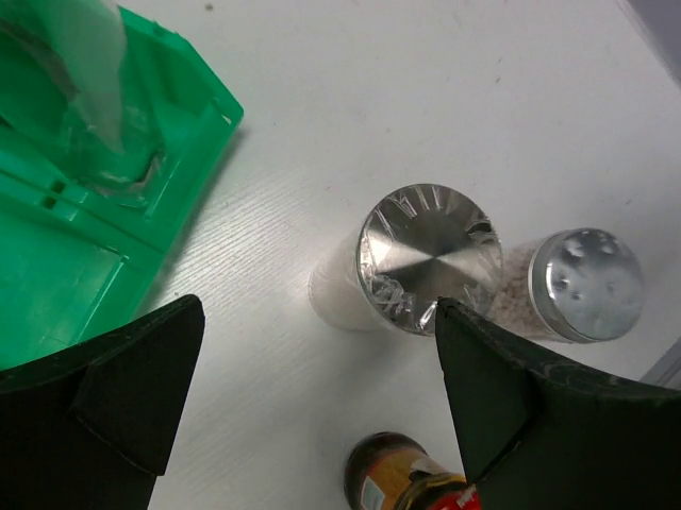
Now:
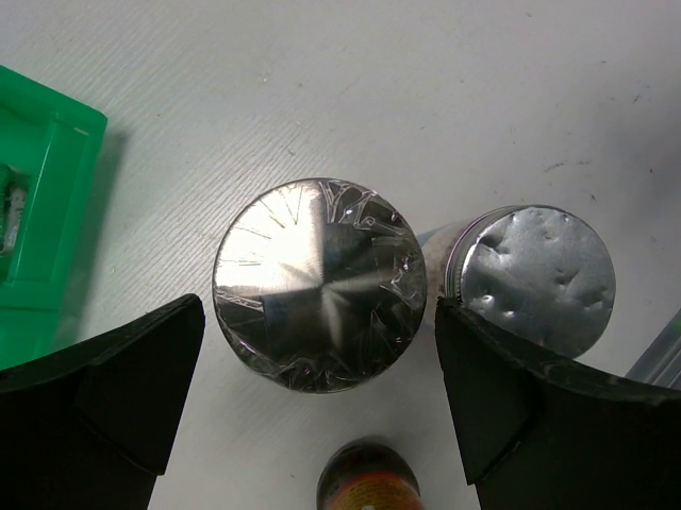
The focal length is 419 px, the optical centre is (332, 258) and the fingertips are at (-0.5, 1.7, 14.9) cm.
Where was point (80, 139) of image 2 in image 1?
[222, 124]
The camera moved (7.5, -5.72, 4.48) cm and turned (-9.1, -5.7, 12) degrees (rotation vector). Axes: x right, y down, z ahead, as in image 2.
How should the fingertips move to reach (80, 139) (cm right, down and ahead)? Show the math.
Match in image 1: (222, 124)
Lens distortion: small
Corrected for the turn = (222, 124) rotated by (9.1, 5.7, -12) degrees = (227, 74)
Disparity in x = 227 - 80 = 147 px
Pixels from centre = 227 - 332 = -105 px
Depth = (focal length * move right - pixels from centre * move ahead) / disparity = (419 * 7.5 - (-105) * 4.48) / 147 = (3142.5 - (-470.4)) / 147 = 3612.9 / 147 = 24.6 cm
Right of the camera ~ -15.0 cm
Down from the camera ~ -7.1 cm
Offset = (right, down, depth) - fingertips = (-15.0, -7.1, 24.6) - (-0.5, 1.7, 14.9) = (-14.5, -8.8, 9.7) cm
Would the fingertips close on that exact spot? no
